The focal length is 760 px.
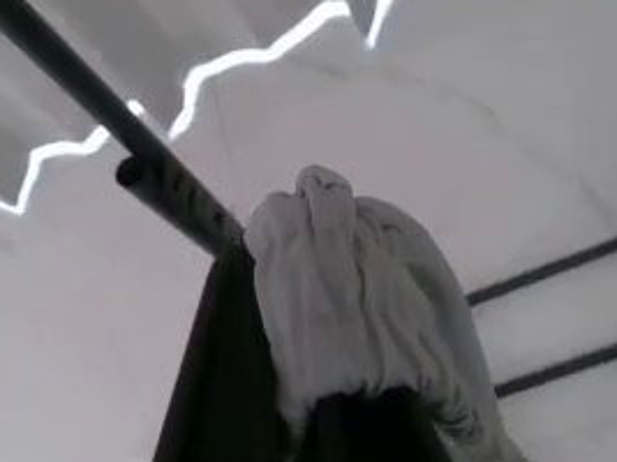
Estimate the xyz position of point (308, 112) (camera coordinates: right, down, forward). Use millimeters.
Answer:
(-2, -218, 1414)

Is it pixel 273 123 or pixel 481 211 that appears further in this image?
pixel 273 123

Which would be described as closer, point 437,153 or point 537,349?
point 537,349

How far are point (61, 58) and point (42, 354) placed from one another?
1.105m

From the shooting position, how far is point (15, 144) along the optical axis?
5.032 feet

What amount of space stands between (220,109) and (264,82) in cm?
10.1

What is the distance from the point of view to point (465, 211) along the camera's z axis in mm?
1241

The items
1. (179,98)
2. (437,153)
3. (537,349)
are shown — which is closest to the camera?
(537,349)

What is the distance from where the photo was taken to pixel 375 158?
1.333m

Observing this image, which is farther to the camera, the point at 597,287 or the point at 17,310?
the point at 17,310

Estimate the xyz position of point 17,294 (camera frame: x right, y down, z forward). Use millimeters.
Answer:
(-604, 132, 1488)

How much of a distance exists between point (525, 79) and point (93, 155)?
0.851 meters

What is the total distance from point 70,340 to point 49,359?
0.057m

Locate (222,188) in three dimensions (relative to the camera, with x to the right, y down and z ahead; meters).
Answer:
(-0.161, -0.079, 1.408)

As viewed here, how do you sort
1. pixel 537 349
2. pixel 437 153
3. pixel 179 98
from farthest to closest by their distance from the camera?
pixel 179 98 > pixel 437 153 > pixel 537 349

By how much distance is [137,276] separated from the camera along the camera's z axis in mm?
1407

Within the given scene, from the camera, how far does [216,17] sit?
1386 mm

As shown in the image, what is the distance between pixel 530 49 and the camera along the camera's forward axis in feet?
4.310

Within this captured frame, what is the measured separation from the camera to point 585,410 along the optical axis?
3.513ft

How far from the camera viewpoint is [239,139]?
4.732ft

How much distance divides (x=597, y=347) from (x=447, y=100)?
48.0 cm

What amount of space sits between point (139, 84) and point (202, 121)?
0.149 metres

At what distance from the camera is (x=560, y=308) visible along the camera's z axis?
1135 millimetres
